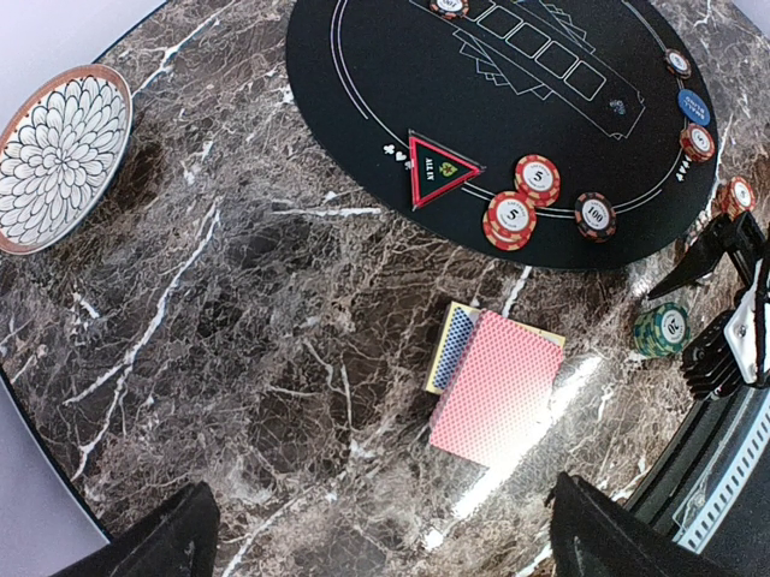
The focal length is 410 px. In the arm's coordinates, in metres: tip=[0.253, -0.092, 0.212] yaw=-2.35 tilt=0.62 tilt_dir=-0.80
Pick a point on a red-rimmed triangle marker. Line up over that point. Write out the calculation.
Red-rimmed triangle marker: at (439, 168)
Where the gripper would land: (377, 421)
Gap right in the picture ~ 0.052 m
Gap up in the picture ~ 0.192 m
Picture right, in the arm's axes = (cos(yaw), sin(yaw)) = (cos(-2.35), sin(-2.35)) = (-0.703, -0.711)
Picture up, in the arm's axes = (-sin(yaw), cos(yaw)) = (0.711, -0.703)
Move = gap right * picture right + gap up * picture up = 0.052 * (-0.703, -0.711) + 0.192 * (0.711, -0.703) = (0.100, -0.172) m
Target = tip + move = (0.253, -0.092) + (0.100, -0.172) = (0.353, -0.264) m
Length of the move = sqrt(0.100**2 + (-0.172)**2) = 0.199 m
Lined up before moving (within 0.02 m)? 0.199 >= 0.02, so no
